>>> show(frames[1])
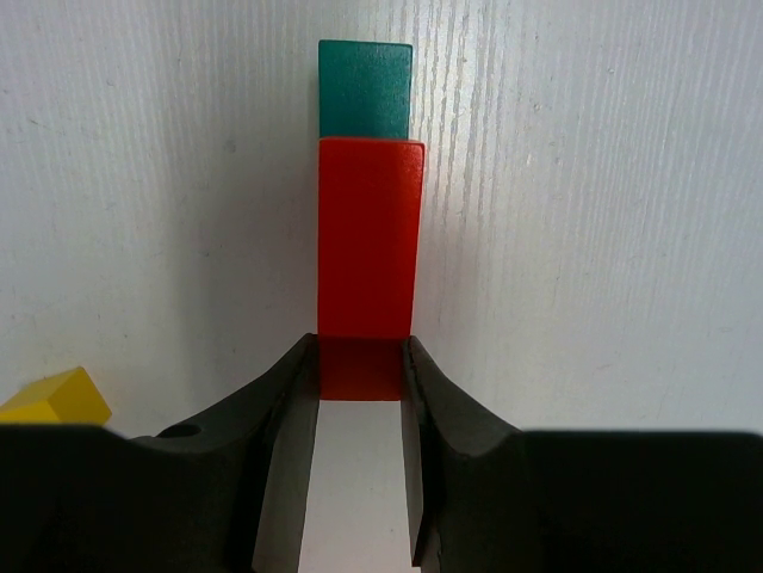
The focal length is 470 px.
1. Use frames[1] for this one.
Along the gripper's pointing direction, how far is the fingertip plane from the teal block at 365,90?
3.5 centimeters
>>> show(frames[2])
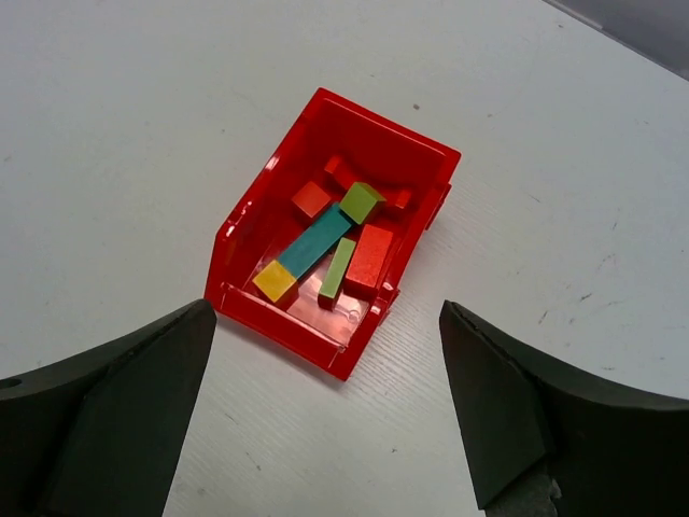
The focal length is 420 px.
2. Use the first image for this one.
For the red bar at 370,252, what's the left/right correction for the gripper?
0.3 centimeters to the right
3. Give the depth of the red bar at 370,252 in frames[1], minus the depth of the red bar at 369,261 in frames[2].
-20.5 centimeters
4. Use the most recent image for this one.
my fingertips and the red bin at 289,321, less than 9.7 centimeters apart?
no
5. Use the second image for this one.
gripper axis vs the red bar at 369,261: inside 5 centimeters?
no
